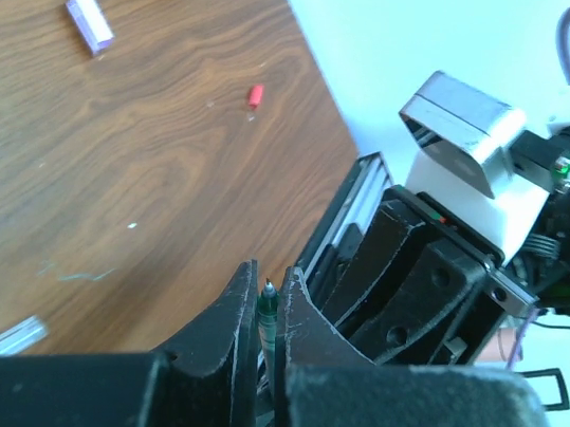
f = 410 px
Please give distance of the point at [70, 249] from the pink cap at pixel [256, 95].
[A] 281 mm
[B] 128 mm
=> A
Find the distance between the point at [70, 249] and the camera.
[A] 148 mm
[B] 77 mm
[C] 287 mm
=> C
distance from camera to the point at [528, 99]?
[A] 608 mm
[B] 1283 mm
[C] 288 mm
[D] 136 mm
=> A
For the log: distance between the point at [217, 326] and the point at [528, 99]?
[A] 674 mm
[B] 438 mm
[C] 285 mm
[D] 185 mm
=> A
